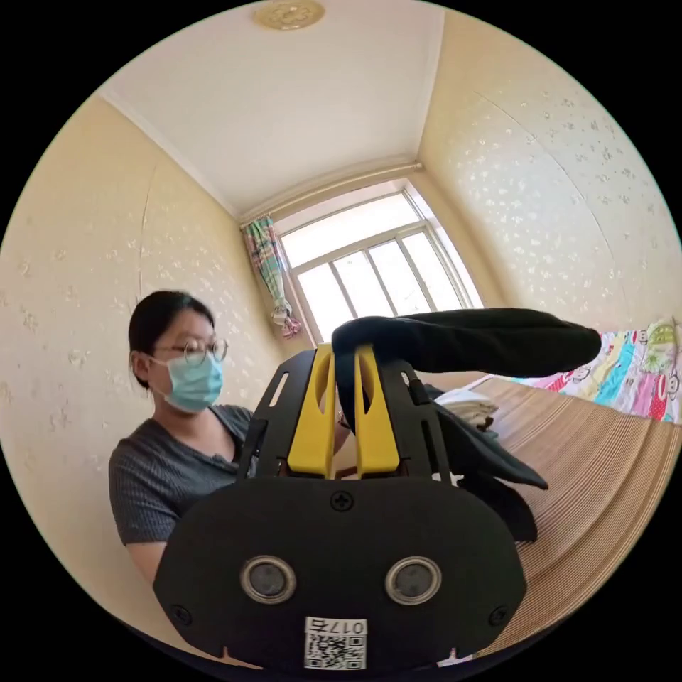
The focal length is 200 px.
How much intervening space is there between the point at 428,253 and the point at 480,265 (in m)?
0.572

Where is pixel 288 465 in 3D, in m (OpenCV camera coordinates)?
(-0.018, 0.040, 0.060)

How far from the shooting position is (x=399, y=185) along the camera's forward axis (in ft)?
6.052

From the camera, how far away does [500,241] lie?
1.312 meters

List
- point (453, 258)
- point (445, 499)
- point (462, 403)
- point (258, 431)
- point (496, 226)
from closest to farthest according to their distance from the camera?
point (445, 499)
point (258, 431)
point (462, 403)
point (496, 226)
point (453, 258)

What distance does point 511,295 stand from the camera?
1.467 metres

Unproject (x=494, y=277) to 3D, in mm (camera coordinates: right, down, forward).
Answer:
(1533, -719, 1595)

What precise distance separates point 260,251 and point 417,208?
180.7 centimetres

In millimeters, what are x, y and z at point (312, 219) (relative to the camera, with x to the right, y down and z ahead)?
(-344, -1480, 2008)

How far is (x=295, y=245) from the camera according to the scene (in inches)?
80.10

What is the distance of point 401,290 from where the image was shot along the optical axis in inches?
74.47

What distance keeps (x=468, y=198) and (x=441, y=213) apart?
1.120 feet

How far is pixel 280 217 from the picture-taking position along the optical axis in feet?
6.024

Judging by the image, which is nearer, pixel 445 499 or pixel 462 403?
pixel 445 499

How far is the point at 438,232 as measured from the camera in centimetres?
176.8

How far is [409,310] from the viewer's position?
6.184 ft

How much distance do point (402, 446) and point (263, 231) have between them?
228.1cm

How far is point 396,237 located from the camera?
1.924 metres

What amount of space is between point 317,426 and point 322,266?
211.8 centimetres

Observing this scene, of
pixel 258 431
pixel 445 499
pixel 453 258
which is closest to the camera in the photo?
pixel 445 499

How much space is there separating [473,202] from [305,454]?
230.6 centimetres

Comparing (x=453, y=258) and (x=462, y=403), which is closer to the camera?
(x=462, y=403)

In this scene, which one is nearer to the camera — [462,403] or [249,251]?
[462,403]
